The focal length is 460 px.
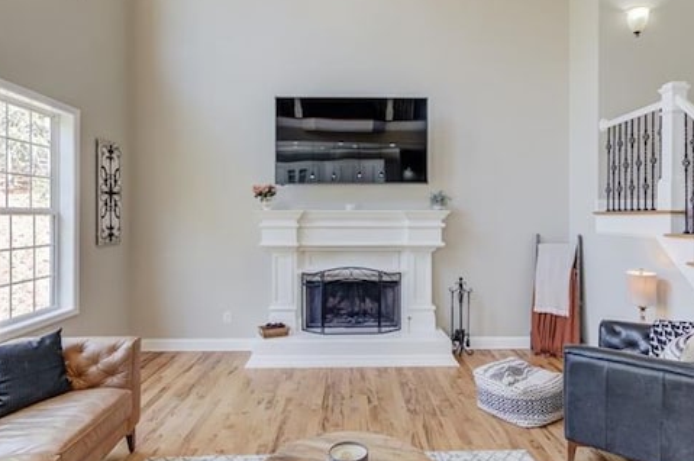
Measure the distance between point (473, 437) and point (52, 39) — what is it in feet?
14.6

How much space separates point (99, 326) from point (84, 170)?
1.52 metres

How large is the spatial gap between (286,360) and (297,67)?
3.10 m

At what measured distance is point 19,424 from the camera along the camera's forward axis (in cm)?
234

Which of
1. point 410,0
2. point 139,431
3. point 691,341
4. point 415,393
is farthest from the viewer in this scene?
point 410,0

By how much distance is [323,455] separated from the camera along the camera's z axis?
217 centimetres

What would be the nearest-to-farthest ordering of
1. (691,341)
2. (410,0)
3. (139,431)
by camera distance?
(691,341)
(139,431)
(410,0)

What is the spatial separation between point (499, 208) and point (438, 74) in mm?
1622

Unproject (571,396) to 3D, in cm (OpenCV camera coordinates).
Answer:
(132, 97, 273)

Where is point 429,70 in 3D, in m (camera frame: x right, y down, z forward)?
(0.92, -1.78, 4.95)

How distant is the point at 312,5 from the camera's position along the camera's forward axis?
491cm

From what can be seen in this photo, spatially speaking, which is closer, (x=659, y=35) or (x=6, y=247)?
(x=6, y=247)

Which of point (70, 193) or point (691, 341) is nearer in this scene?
point (691, 341)

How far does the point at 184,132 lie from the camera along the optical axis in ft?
16.4

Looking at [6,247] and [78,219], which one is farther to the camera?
[78,219]

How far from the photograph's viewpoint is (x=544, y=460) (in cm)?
286

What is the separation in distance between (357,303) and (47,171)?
3.19 meters

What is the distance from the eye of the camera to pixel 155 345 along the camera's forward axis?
509 centimetres

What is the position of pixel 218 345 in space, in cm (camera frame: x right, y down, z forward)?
(-140, 124, 508)

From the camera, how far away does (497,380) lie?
3.44 m

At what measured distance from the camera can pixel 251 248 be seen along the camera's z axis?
505 cm

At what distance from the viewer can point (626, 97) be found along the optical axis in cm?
442

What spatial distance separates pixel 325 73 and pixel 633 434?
4148mm
